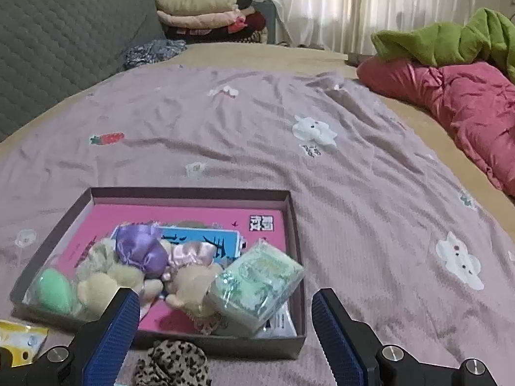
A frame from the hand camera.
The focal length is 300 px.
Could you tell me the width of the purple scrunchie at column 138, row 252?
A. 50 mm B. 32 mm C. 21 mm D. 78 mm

A

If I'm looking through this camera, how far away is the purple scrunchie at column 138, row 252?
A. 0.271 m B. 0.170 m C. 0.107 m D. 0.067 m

A

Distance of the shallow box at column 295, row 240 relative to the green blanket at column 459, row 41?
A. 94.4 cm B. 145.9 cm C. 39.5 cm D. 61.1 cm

A

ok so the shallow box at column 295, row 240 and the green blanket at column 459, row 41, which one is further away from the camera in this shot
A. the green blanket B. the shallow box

A

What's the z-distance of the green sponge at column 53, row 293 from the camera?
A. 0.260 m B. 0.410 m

A

